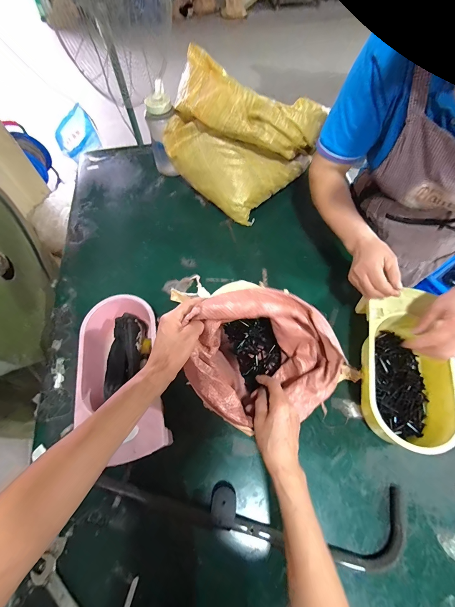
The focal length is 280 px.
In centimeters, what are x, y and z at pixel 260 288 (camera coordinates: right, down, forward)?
(5.3, -2.4, 44.3)

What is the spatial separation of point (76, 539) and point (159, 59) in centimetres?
186.1

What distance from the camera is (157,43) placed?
135.2cm

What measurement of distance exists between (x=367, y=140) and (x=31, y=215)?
1773 mm

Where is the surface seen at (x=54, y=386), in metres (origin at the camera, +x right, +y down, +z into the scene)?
(-0.355, 0.171, 0.566)

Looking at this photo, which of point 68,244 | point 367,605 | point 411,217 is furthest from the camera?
point 68,244

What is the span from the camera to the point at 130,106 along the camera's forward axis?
1.385 metres

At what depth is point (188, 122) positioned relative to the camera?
70.7 centimetres

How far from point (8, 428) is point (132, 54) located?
1509mm

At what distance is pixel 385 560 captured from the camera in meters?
0.433

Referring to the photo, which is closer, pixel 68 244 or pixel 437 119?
pixel 437 119

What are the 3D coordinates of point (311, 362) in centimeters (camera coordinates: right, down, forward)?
(14.9, 10.5, 49.1)

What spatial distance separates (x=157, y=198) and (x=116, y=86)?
2.963 feet

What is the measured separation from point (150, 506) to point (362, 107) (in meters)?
0.801

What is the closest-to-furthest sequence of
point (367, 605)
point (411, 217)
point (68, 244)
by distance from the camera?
point (367, 605) → point (411, 217) → point (68, 244)

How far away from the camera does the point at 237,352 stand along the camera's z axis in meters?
0.591

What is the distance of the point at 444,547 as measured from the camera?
1.442ft

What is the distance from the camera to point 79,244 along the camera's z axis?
737 millimetres

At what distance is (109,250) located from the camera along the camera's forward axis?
28.92 inches

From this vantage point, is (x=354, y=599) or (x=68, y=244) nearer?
(x=354, y=599)

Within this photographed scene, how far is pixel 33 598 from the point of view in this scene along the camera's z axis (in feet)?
1.388

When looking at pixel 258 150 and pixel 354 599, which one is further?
pixel 258 150

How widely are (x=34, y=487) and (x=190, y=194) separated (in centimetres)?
75.9
